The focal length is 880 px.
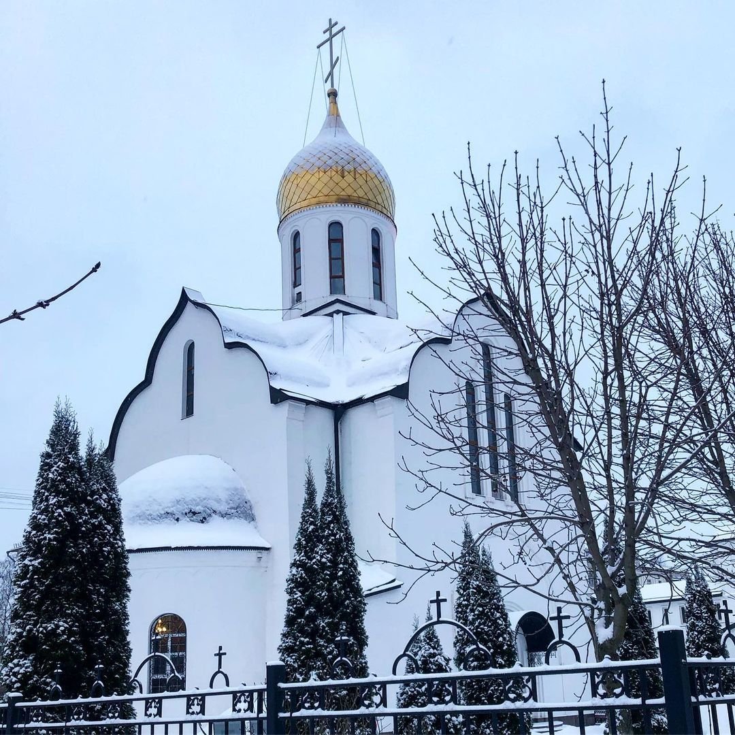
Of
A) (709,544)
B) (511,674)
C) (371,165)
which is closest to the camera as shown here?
(511,674)

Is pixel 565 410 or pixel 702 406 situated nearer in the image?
pixel 565 410

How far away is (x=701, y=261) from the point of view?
754 centimetres

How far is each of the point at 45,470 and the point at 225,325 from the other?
6.73 meters

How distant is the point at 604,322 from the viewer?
514 cm

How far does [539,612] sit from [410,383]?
184 inches

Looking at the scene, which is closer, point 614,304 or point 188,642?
point 614,304

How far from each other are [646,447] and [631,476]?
1.90ft

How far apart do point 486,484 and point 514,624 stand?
2522 millimetres

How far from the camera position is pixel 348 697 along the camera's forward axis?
360 inches

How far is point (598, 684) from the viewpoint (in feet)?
10.5

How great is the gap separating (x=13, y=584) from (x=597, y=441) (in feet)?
23.1

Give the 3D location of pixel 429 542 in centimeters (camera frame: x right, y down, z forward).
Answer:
(102, 291, 1462)

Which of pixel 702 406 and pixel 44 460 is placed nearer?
pixel 702 406

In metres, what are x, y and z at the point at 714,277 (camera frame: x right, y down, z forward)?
(2.95, -0.77, 7.48)

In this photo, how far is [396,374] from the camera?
15352 millimetres

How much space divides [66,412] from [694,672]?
8.69 m

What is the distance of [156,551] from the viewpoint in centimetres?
1334

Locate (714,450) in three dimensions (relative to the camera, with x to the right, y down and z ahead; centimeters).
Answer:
(284, 68, 721)

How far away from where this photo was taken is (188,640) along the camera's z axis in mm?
13023

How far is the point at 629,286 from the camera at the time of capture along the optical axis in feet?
25.1

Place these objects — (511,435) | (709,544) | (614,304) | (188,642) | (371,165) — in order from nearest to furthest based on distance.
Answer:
1. (614,304)
2. (709,544)
3. (188,642)
4. (511,435)
5. (371,165)

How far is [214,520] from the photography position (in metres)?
14.1
